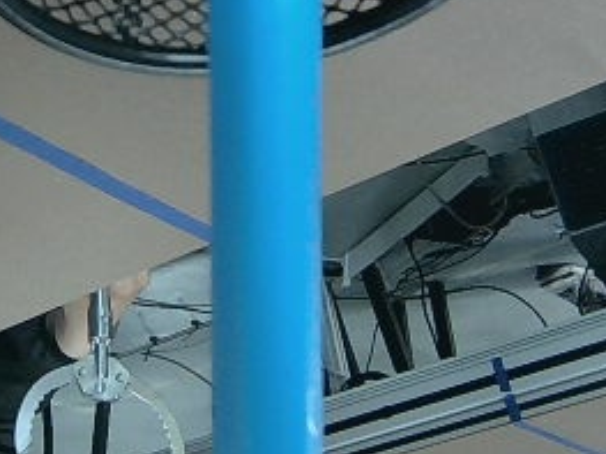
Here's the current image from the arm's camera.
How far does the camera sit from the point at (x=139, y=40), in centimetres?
approx. 17.7 cm
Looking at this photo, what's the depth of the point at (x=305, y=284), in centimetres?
approx. 12.7 cm
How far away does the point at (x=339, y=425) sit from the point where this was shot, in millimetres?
approx. 1116 mm
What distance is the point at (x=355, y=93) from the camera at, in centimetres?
approx. 38.5 cm
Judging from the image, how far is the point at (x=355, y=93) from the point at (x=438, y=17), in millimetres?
approx. 48 mm
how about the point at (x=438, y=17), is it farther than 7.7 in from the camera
yes
